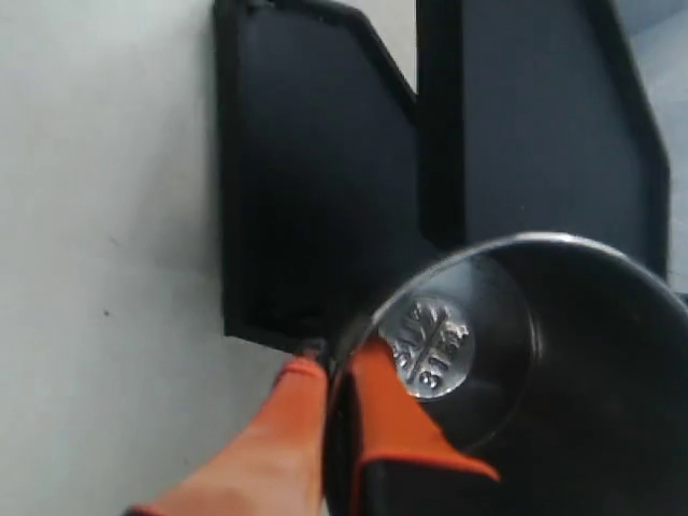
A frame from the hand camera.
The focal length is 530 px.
<question>How far off is the mug near <559, 356> from whoever took this picture? In cm, please. Just the number.</question>
<answer>15.4</answer>
<question>Can you estimate how far the surface at <309, 429> is from the mug near <559, 356>? In cm, please. Just the number.</question>
<answer>10.1</answer>
<question>Does the surface at <40, 464> appear closer to the camera than the surface at <367, 272> in this picture? Write 1 for yes and 0 for no.</question>
<answer>1</answer>
<question>If I'm looking through this camera, how far away is the surface at <631, 393>? In cm, please. Just the number.</question>
<answer>13.8</answer>
<question>What's the range from the camera to the surface at <355, 443>? In cm, please. Just the number.</question>
<answer>8.6</answer>
